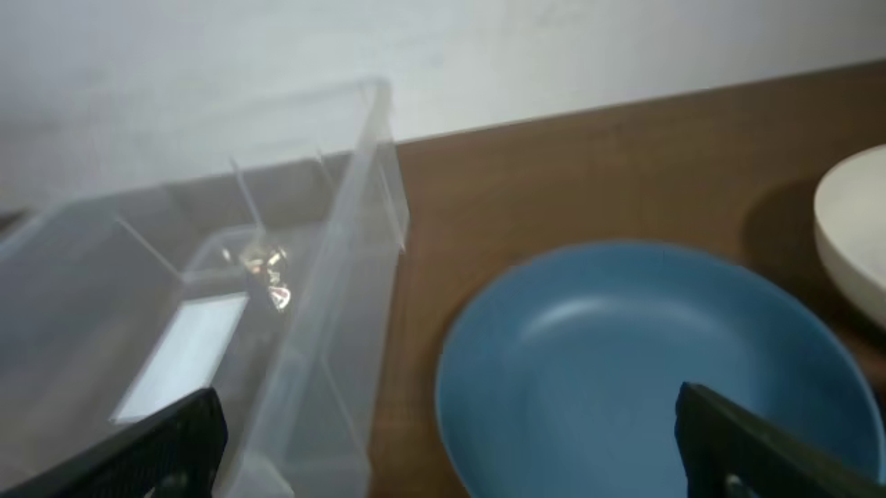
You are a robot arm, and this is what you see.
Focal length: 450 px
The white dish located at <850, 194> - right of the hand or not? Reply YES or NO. YES
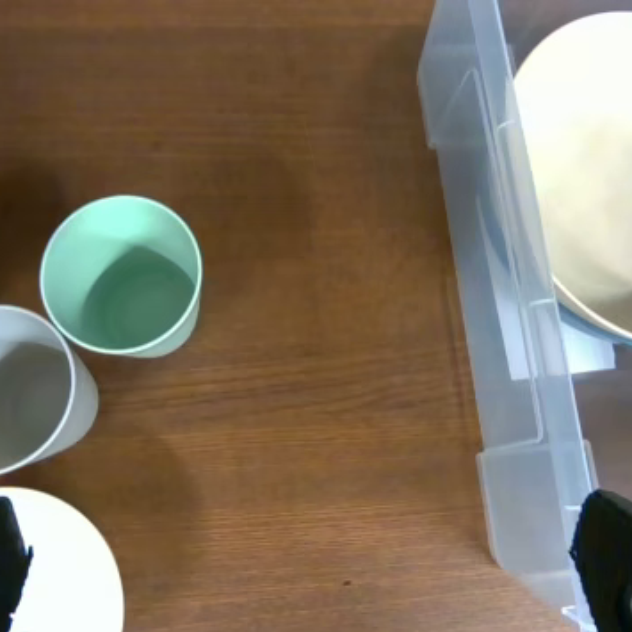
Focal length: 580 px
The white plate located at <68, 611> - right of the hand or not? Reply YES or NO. NO
